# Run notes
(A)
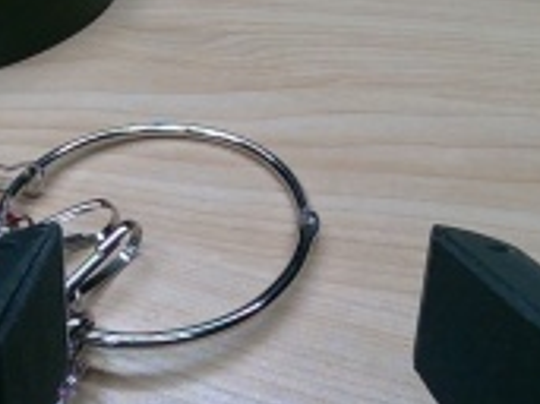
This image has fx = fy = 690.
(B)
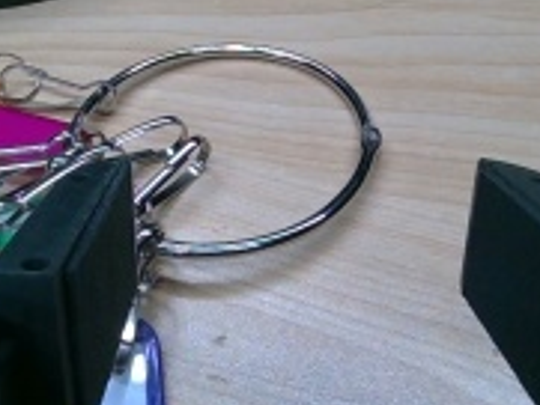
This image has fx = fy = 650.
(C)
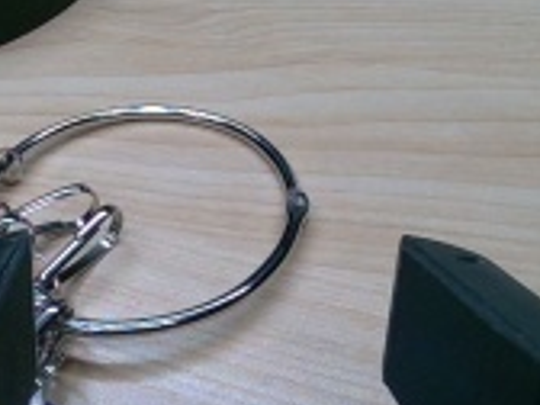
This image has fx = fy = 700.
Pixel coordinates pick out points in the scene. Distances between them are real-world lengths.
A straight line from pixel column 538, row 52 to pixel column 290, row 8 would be 81 mm long.
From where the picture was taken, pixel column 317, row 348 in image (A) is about 156 mm away.
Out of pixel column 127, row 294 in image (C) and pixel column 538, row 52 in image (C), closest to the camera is pixel column 127, row 294 in image (C).
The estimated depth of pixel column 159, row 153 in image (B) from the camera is 178 mm.
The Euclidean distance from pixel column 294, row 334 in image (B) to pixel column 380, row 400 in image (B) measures 23 mm.
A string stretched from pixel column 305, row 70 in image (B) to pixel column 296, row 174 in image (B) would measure 45 mm.
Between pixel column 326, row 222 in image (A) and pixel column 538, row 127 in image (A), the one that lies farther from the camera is pixel column 538, row 127 in image (A).
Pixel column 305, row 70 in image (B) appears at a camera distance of 203 mm.
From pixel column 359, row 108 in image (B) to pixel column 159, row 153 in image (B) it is 58 mm.
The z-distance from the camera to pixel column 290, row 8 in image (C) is 257 mm.
